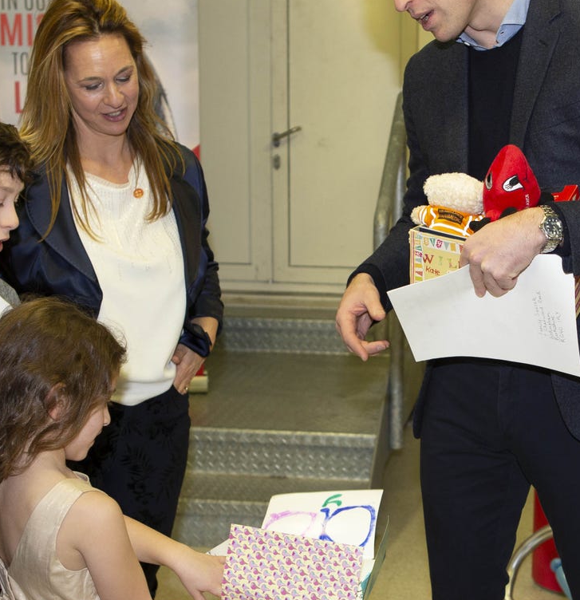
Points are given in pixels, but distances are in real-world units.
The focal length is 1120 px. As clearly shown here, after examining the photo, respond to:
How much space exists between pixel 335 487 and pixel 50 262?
2.20 metres

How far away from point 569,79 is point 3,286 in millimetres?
1084

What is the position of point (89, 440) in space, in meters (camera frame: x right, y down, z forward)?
(-0.32, 0.22, 1.76)

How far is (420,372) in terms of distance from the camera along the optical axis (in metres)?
5.68

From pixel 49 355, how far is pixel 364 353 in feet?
2.03

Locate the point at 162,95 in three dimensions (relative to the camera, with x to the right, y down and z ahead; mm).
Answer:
(-593, -949, 5213)

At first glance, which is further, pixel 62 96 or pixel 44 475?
pixel 62 96

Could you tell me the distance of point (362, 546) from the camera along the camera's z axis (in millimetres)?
1556

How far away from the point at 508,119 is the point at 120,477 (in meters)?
1.09

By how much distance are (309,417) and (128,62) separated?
7.78ft

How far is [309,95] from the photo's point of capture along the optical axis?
20.1ft

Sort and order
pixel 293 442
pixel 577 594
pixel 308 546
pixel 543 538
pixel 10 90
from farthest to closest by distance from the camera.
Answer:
pixel 10 90
pixel 293 442
pixel 543 538
pixel 577 594
pixel 308 546

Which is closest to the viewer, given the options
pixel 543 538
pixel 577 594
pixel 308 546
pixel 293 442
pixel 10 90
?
pixel 308 546

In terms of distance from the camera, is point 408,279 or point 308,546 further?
point 408,279

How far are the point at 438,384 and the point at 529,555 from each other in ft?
6.18

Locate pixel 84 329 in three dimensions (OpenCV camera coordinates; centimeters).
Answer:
(-32, 5, 175)

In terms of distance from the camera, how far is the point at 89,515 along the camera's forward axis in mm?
1649

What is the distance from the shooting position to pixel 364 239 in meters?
6.16

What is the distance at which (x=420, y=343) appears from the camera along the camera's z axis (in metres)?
1.92

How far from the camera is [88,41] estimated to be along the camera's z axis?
92.4 inches

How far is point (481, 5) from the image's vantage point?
77.3 inches

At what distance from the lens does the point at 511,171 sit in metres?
1.75

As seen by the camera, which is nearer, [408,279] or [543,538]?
[408,279]
